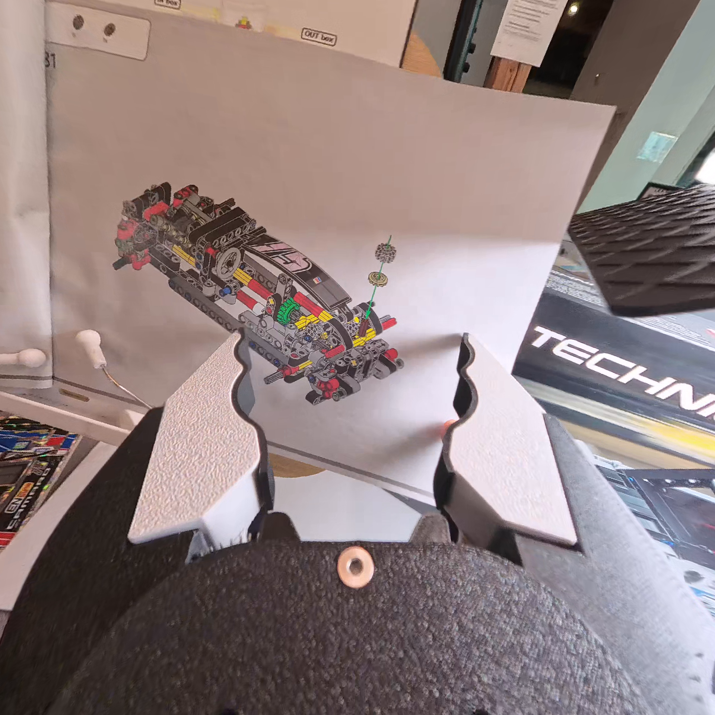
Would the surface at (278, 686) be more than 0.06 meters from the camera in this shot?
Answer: nope
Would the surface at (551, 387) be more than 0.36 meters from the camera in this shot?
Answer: nope
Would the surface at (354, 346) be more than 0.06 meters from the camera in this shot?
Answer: yep
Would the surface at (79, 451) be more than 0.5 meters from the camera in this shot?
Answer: nope
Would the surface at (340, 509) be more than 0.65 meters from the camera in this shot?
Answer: nope
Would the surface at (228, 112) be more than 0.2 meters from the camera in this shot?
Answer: nope
